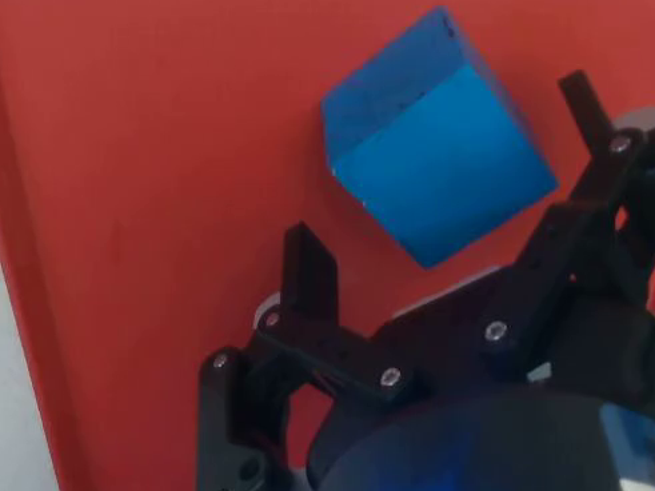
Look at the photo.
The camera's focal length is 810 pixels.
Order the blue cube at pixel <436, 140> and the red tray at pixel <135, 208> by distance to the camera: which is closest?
blue cube
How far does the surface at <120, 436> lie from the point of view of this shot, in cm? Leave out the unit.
35.4
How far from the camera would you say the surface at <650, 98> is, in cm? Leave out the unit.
27.7
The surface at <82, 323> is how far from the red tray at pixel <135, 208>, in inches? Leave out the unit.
2.3
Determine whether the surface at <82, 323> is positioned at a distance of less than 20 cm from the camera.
no
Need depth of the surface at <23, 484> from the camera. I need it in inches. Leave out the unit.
14.7
